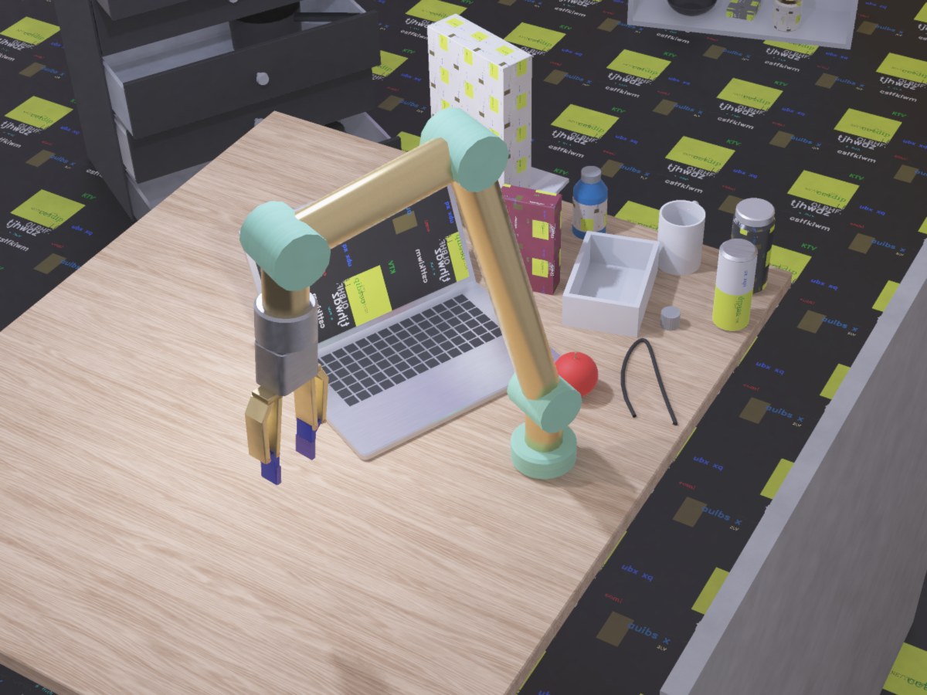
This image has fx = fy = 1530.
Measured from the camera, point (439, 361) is 2.2 m away.
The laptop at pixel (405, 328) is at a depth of 2.2 m.
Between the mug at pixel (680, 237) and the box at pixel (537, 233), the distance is 0.2 m.
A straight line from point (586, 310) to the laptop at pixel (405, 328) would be 0.3 m long.
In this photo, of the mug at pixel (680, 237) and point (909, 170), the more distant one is point (909, 170).
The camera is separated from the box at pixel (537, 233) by 2.2 m.
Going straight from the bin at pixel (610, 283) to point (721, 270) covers 0.2 m.
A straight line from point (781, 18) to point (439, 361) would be 2.3 m long.
